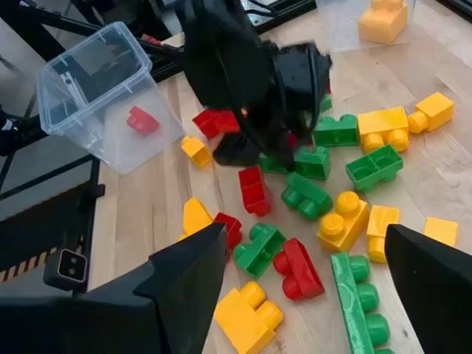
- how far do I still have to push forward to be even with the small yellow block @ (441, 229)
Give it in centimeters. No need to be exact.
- 19 cm.
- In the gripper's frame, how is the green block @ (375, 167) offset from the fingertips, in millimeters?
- 106 mm to the right, 68 mm down, 273 mm forward.
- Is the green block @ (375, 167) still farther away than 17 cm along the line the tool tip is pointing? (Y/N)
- Y.
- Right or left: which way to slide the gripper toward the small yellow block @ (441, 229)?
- Right.
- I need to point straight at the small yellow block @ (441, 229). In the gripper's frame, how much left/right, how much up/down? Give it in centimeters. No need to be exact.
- 16 cm to the right, 11 cm down.
